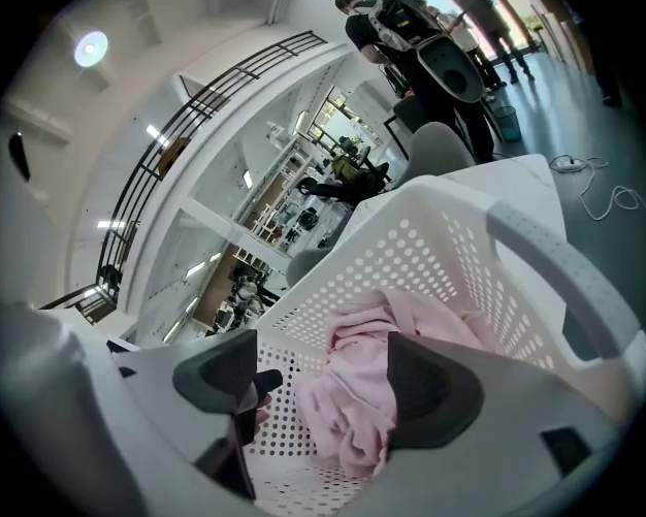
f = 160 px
The point at <281, 135> — depth?

It's roughly 2.28 m from the lens.

please estimate depth for the point at <363, 305>

I'd say 0.21 m.

The point at <233, 237>: more than 4.3 m from the lens or not?

no

How much deeper does the point at <353, 121> sit in the image than the point at <346, 281>?

It's 4.11 m farther away.

Looking at this photo, what's the depth of the point at <275, 164>?

The depth is 2.43 m.

What's the camera's distance to the point at <247, 126>?

Close to 2.08 m.

